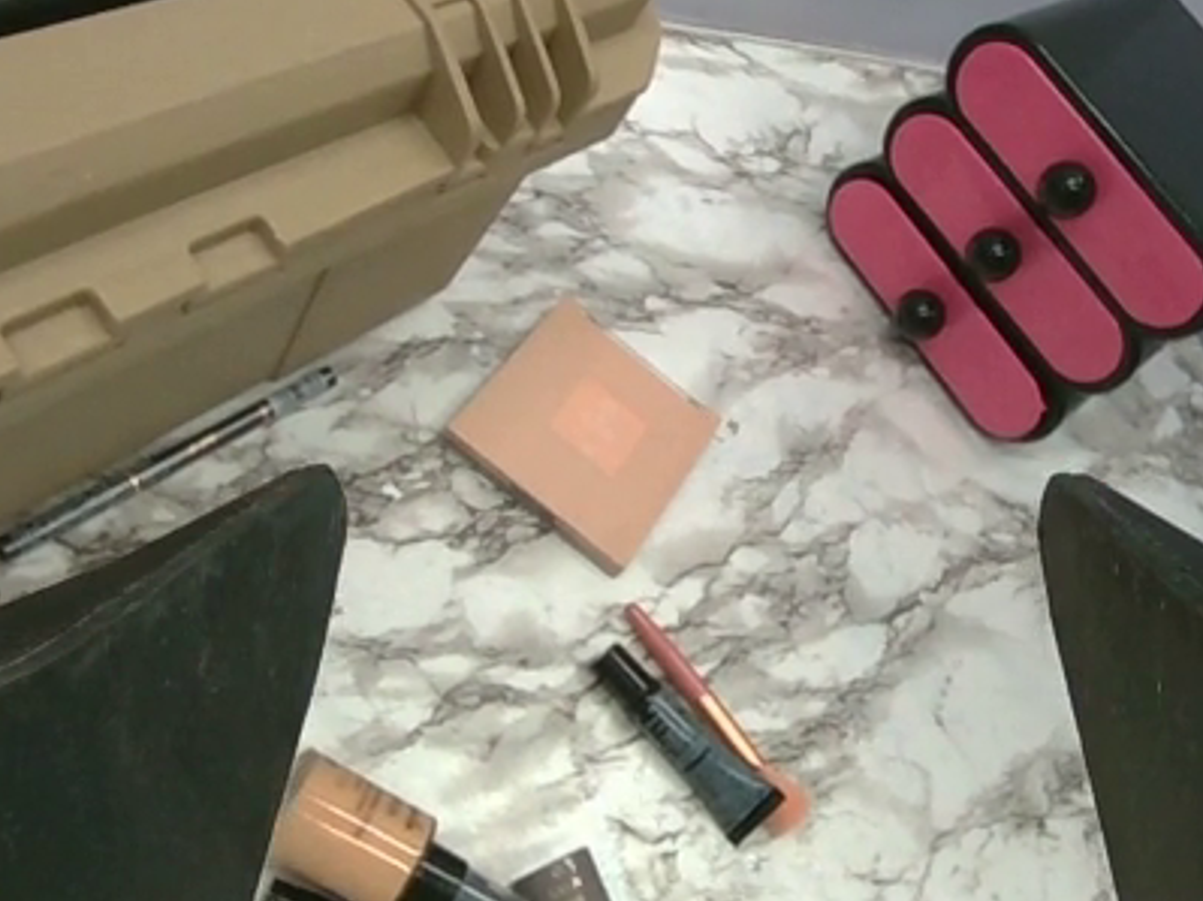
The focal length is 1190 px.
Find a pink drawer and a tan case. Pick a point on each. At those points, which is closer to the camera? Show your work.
Pink drawer: at (951, 182), depth ≈ 65.9 cm
Tan case: at (58, 236), depth ≈ 27.2 cm
Depths: 27.2 < 65.9
Closer to the camera: tan case
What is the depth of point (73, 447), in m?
0.396
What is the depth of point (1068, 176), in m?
0.604
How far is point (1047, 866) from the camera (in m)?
0.572
